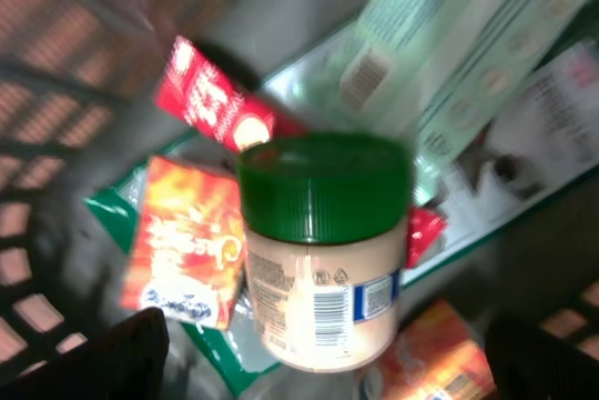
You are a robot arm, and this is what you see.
Input: I'm about to grab the green round lid. How wide is it?
a) 0.04 m b) 0.07 m
Output: b
Input: Camera-to-packet at [184, 273] range?
a) 0.08 m b) 0.16 m
Output: b
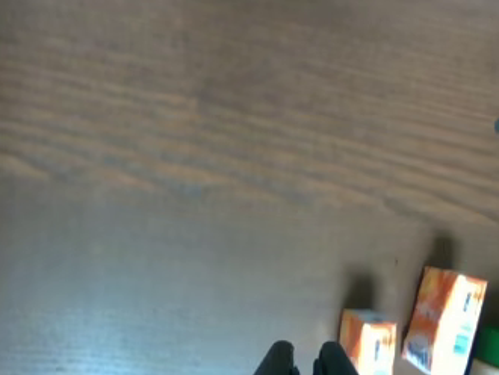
Input: I'm about to grab the orange pack at [437, 345]. How wide is it?
a) 0.02 m b) 0.03 m c) 0.05 m
Output: c
Input: Camera-to-orange pack at [437, 345] range?
a) 0.16 m b) 0.34 m
Output: b
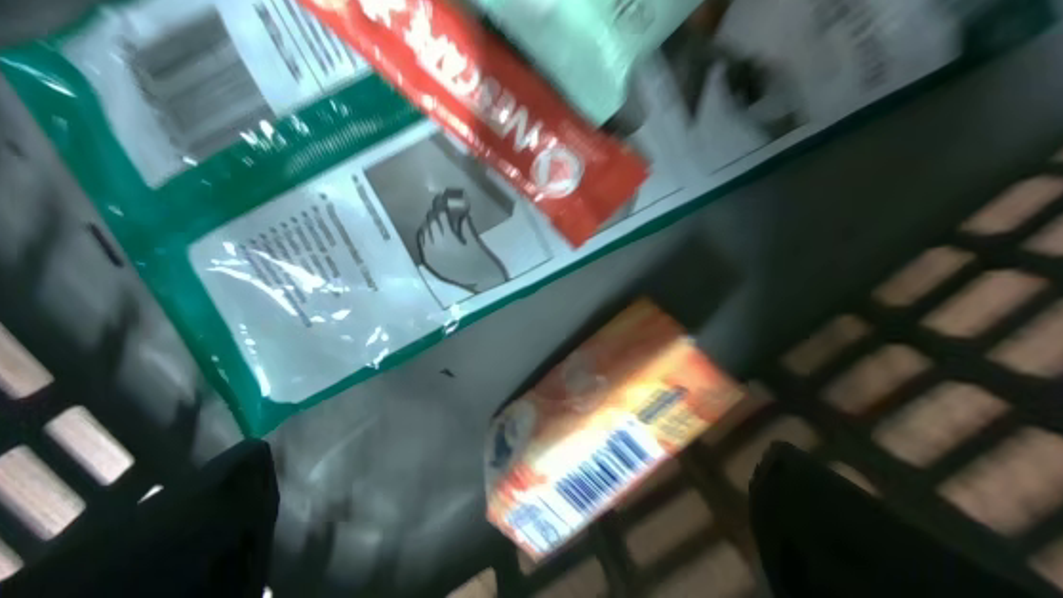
Input: Camera-to-orange box range?
a) 0.04 m b) 0.09 m c) 0.17 m
Output: c
